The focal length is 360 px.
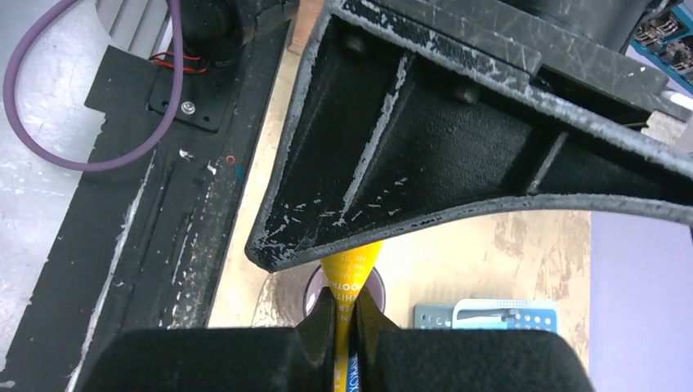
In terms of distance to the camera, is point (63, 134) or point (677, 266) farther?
point (677, 266)

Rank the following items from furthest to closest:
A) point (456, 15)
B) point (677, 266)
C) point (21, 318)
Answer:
point (677, 266) > point (21, 318) > point (456, 15)

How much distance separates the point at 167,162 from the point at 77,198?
8.0 centimetres

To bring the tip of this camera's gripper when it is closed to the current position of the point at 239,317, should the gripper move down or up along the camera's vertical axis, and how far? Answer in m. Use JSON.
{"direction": "down", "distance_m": 0.087}

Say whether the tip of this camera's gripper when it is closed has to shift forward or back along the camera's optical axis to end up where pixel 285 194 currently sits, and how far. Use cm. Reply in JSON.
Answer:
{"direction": "back", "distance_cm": 3.8}

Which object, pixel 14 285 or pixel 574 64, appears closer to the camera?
pixel 574 64

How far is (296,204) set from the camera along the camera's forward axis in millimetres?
108

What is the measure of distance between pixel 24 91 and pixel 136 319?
0.220 m

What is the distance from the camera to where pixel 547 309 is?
0.499 m

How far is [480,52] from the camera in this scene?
0.255ft

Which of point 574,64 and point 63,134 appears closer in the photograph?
point 574,64

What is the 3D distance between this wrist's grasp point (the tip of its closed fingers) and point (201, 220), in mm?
267

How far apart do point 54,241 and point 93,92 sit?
0.455 ft

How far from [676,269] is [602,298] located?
0.130 m

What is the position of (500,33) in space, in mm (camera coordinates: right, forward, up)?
(35, 82, 39)

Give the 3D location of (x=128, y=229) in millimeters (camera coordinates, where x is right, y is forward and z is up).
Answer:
(-209, 327, -27)

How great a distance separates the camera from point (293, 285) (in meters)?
0.393

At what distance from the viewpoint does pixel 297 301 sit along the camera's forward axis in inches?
15.43

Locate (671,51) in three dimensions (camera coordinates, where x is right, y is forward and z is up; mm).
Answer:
(278, 306, 130)

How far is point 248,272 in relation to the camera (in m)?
0.383

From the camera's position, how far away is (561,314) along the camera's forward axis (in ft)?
2.126

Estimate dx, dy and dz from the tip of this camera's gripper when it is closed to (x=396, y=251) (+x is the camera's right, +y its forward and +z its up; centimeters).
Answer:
(6.2, 33.6, -3.3)

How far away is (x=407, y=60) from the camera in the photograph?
3.28 inches

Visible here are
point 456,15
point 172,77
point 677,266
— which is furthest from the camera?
point 677,266

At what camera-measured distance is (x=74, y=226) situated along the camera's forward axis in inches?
12.03

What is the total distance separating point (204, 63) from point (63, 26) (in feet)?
0.398

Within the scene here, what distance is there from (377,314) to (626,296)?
30.15 inches
